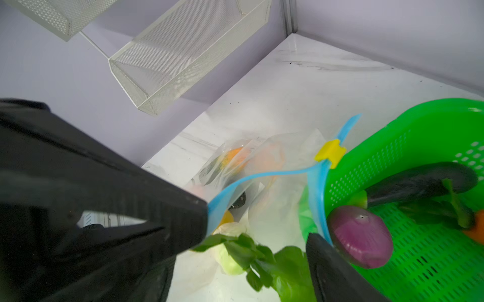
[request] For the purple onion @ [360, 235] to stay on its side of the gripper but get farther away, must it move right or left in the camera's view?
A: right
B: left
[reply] A
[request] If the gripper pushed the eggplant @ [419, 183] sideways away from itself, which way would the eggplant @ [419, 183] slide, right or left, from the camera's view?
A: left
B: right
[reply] B
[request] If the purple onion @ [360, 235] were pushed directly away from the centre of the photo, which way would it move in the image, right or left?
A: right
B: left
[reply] A
